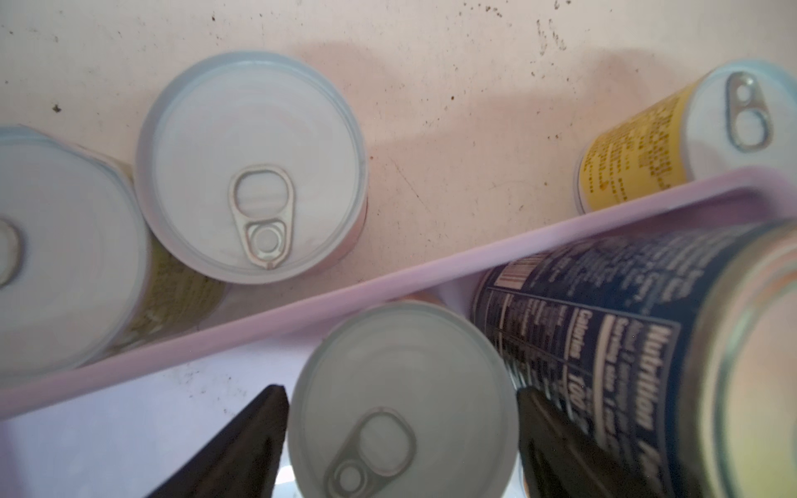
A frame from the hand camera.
Distance between end-effector fingertips and the yellow-label can at column 690, row 138? approximately 0.155 m
I need the offset from my fingertips to the pink-sided can at column 252, row 168 along my own left/right, up/down and forward/back axes. 0.050 m left, 0.067 m up, 0.034 m forward
